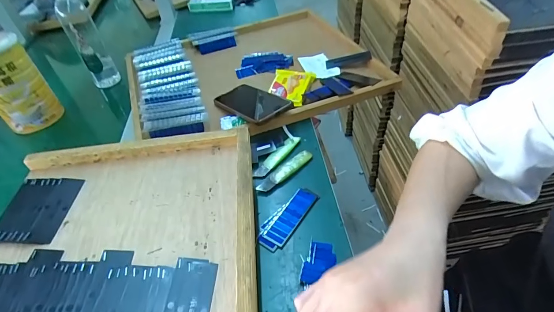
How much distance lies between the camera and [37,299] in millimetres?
310

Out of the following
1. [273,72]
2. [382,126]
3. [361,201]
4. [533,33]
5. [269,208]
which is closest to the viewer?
[269,208]

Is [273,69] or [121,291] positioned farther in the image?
[273,69]

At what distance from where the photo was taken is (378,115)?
1.119 meters

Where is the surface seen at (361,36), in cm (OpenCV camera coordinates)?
(31.1, -44.2, 122.4)

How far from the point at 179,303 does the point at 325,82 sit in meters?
0.486

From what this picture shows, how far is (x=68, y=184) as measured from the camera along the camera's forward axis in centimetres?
42.1

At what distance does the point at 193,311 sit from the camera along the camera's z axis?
0.292m

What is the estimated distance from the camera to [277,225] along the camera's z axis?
42.4 centimetres

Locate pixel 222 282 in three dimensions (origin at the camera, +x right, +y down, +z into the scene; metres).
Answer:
(-0.052, 0.120, 0.314)

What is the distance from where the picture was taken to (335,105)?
23.21 inches

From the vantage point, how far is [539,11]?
54.7 cm

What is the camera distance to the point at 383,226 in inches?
48.68

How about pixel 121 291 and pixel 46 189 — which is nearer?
pixel 121 291

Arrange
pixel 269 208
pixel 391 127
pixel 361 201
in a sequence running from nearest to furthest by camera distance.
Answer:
pixel 269 208, pixel 391 127, pixel 361 201

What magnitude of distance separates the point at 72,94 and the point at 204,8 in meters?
0.608

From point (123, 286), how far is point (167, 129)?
29.8 cm

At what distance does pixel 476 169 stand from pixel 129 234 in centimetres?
38.7

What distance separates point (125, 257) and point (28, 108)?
18.49 inches

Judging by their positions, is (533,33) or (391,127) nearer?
(533,33)

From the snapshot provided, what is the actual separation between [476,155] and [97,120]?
1314mm

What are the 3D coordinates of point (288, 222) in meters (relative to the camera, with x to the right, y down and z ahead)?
(0.015, 0.085, 0.426)

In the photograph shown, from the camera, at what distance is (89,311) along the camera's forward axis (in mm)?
297
